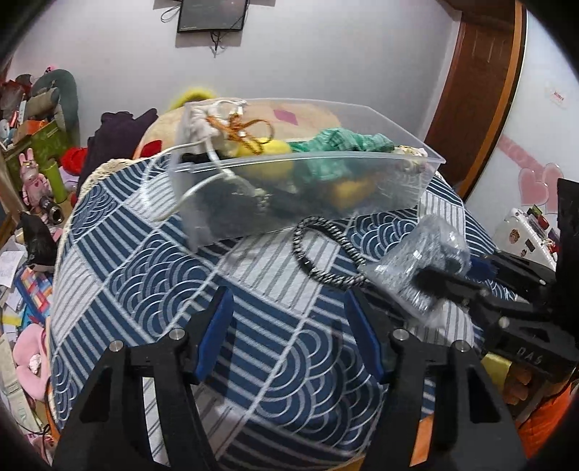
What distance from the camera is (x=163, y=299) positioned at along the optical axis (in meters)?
0.14

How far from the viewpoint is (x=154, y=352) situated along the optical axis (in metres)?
0.06

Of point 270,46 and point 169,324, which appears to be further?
point 270,46

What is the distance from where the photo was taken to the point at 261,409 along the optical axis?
9.8cm

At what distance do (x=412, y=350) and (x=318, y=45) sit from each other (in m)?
1.68

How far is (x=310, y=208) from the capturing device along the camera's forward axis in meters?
0.18

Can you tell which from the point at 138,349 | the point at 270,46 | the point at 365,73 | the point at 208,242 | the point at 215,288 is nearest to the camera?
the point at 138,349

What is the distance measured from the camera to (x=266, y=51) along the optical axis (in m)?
1.05

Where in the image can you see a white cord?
[208,181]

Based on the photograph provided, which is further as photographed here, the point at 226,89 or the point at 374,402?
the point at 226,89

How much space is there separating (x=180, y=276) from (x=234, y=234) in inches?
2.12

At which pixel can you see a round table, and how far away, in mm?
(152, 268), 149 mm

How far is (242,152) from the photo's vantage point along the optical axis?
149 millimetres

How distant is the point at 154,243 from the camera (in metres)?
0.16

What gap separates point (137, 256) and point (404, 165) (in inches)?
9.52

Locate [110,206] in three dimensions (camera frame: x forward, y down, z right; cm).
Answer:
(18.6, -3.0, -19.9)

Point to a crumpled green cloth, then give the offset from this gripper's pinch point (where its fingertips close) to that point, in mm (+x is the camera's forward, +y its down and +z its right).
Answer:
[337, 145], offset (55, -114, 43)

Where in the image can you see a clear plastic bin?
(416, 181)

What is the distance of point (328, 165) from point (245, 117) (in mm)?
155

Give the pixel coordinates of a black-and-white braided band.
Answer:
[318, 250]

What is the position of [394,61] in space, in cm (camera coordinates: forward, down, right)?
(125.2, -140.7, 85.8)

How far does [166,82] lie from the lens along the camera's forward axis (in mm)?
992
